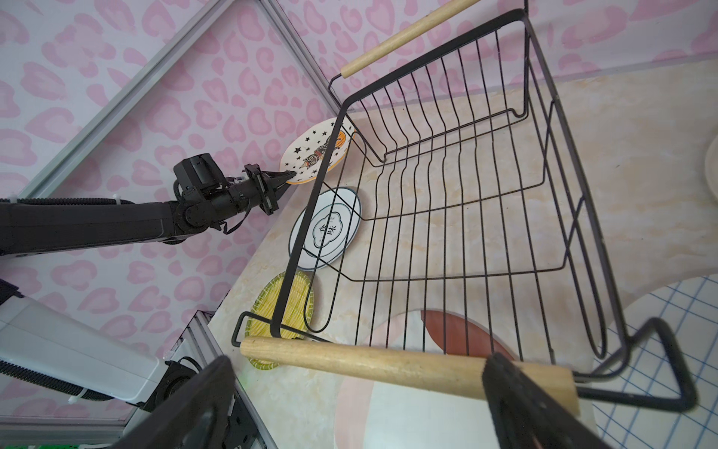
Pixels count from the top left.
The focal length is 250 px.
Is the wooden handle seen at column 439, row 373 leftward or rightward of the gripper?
Right, judging by the image.
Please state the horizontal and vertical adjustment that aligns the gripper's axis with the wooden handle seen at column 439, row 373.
You'd move 5 centimeters right and 4 centimeters down.
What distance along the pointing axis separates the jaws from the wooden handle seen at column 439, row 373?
3 centimeters or so.
